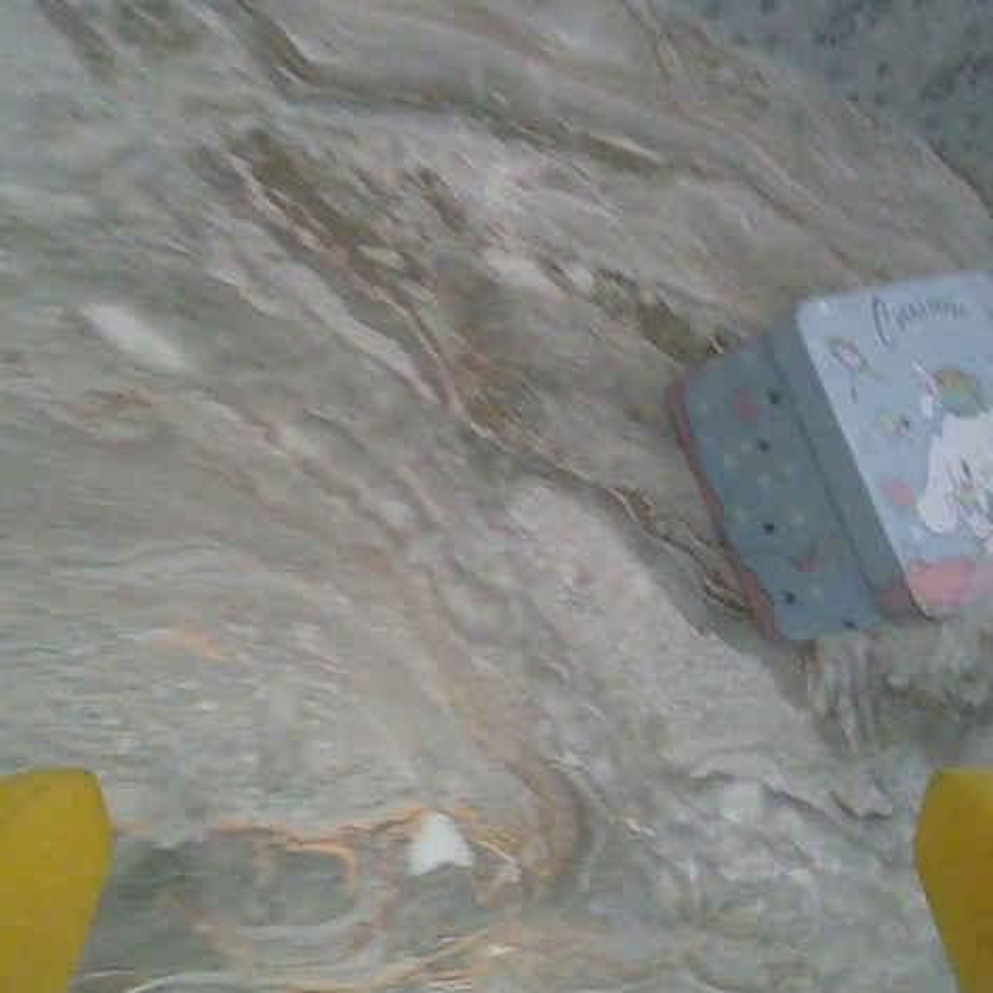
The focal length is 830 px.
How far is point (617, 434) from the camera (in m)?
0.343
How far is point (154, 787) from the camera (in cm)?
21.6
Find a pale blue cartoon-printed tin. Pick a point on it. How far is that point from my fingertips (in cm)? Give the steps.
Where the fingertips would meet: pixel (510, 816), depth ≈ 9.3 cm
Pale blue cartoon-printed tin: pixel (878, 451), depth ≈ 30.2 cm
Forward = object depth − fingertip depth = 30.2 − 9.3 = 20.9 cm
Right of the fingertips ≈ 13.9 cm
Down from the fingertips ≈ -5.5 cm
Straight-line distance = √(forward² + right² + down²) = √(20.9² + 13.9² + (-5.5)²) = 25.7 cm
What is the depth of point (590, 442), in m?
0.333
